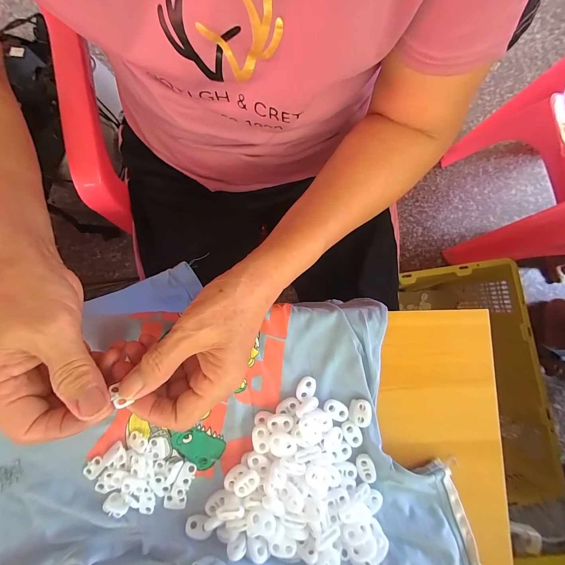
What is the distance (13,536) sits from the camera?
0.742ft

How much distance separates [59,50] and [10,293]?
0.306 meters

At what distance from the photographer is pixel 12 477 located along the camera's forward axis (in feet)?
0.755

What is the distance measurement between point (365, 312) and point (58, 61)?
0.425m

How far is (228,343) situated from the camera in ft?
0.617

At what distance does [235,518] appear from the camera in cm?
21.7

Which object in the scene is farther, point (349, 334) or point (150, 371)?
point (349, 334)

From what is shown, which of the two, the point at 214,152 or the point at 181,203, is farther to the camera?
the point at 181,203

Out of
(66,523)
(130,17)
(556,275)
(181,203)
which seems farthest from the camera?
(556,275)

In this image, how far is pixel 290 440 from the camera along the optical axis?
23.0 cm

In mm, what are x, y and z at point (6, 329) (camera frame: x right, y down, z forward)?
(-161, 28, 160)

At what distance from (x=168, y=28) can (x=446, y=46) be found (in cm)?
18.2

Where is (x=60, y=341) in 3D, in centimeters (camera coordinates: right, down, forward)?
(-13.7, 3.7, 16.9)

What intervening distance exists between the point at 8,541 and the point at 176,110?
398 mm

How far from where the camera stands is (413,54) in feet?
0.630

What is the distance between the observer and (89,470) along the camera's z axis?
0.767ft

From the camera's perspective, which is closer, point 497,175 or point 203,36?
point 203,36

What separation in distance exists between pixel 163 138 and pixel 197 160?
4.5 cm

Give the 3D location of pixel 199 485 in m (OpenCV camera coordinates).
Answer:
(-0.072, 0.176, 0.238)

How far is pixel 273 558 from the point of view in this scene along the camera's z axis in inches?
8.58

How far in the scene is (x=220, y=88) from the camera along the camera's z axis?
220mm

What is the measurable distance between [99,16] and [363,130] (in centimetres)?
20.9

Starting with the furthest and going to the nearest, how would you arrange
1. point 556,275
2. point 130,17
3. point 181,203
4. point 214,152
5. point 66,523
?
point 556,275 > point 181,203 > point 214,152 > point 66,523 > point 130,17
